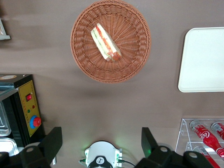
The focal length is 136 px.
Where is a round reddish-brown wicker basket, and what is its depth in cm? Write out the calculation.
Position in the image: (133, 31)
Endpoints: (70, 41), (150, 41)
Size in the image = 150 − 70 = 80 px
Real size ≈ 29.0 cm
Depth = focal length × real size ÷ size in the image = 136 × 29.0 ÷ 80 = 49.3 cm
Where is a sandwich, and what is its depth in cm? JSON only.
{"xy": [104, 43], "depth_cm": 44.7}
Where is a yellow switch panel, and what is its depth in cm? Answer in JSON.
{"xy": [28, 108], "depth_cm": 56.7}
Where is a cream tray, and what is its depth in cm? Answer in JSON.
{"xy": [205, 59], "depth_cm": 55.7}
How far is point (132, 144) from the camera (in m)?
0.723
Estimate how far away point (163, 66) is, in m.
0.572
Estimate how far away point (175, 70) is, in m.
0.577
